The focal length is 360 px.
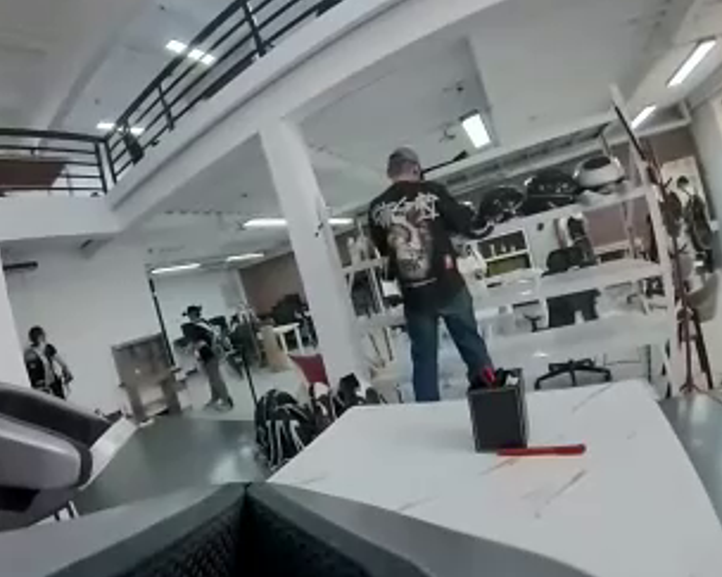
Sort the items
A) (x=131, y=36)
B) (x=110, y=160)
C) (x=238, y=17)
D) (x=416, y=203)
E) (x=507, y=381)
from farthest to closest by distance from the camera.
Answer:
(x=131, y=36), (x=110, y=160), (x=238, y=17), (x=416, y=203), (x=507, y=381)

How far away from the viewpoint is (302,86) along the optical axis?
2.388 metres

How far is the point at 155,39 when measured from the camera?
4.663m

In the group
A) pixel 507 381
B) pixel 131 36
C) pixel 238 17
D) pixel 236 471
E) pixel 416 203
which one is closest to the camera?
pixel 507 381

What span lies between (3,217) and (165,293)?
2.506 m

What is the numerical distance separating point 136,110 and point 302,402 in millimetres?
3900

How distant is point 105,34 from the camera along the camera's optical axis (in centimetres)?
330.9

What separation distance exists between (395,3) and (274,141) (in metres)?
1.256

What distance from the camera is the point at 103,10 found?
3.248 meters

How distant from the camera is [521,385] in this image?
595 millimetres

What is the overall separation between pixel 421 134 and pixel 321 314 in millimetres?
2978

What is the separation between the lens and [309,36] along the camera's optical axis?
2.196 metres

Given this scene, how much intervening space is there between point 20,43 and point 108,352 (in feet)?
17.210

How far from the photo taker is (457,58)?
9.721 ft

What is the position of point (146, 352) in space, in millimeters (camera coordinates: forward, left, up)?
(4486, 3068, -922)

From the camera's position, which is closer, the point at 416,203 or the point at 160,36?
the point at 416,203

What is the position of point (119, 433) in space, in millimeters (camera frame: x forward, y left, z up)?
(163, 134, -84)

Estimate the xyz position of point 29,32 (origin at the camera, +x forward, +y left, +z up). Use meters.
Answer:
(3.326, 4.650, 4.185)

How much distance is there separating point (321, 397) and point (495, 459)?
62.29 inches

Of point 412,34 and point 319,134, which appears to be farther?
point 319,134

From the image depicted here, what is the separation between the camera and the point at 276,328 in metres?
5.337

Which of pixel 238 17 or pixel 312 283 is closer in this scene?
pixel 312 283

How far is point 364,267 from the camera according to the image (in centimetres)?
247.5
